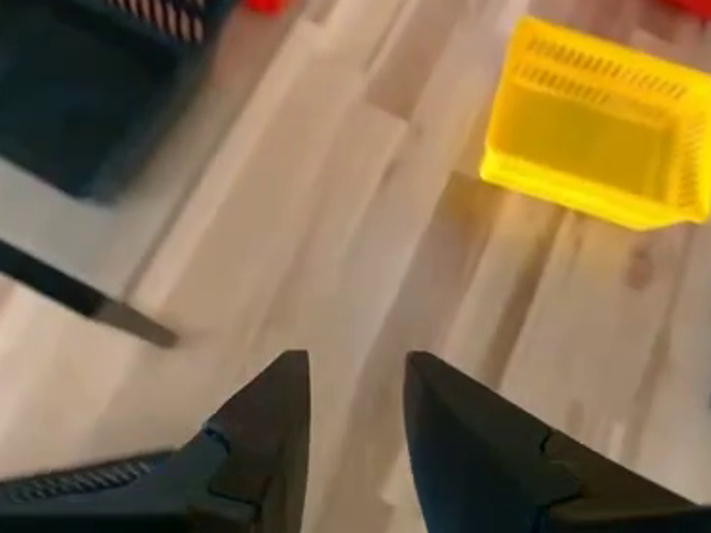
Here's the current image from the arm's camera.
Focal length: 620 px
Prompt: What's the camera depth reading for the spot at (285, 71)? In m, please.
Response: 0.459m

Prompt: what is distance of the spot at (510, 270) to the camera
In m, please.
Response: 0.441m

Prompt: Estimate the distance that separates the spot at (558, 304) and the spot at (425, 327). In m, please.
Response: 0.097m

